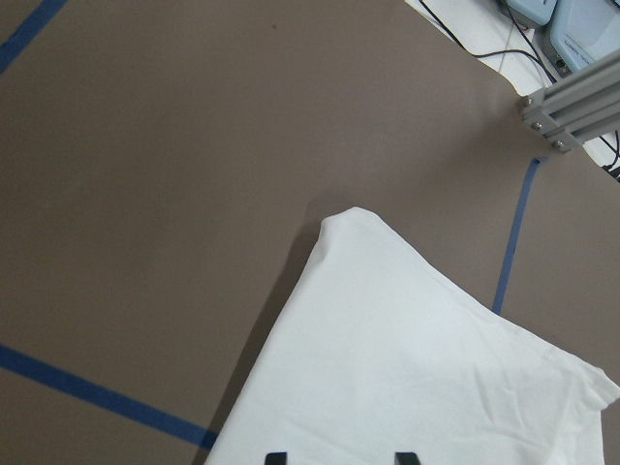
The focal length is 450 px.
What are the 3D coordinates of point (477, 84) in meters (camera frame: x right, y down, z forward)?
(0.160, -0.145, 0.434)

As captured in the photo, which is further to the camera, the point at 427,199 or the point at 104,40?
the point at 427,199

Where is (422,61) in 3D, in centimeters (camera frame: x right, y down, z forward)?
(10.2, -15.8, 40.9)

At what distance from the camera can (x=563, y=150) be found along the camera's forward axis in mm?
459

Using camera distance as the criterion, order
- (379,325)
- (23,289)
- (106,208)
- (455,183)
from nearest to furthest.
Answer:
(23,289) → (106,208) → (379,325) → (455,183)

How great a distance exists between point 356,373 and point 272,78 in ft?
0.727

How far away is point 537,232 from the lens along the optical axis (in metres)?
0.427

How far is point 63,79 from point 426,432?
337 mm

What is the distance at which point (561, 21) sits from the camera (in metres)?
0.661

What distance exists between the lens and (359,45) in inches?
14.96

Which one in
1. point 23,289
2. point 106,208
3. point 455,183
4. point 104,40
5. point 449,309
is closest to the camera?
point 23,289

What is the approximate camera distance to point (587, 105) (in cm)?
40.1

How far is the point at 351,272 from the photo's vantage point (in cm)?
32.9

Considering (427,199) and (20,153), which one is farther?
(427,199)

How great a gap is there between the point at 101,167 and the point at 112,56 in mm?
75

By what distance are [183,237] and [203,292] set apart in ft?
0.119

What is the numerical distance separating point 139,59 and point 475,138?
292mm

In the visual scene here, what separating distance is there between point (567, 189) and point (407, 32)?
22.9cm

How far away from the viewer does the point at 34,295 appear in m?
0.240

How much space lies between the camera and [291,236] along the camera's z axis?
0.314 metres

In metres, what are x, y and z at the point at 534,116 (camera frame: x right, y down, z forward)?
(0.217, -0.115, 0.437)

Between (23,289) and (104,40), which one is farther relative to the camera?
(104,40)

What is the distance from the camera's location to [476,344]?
36.6 centimetres
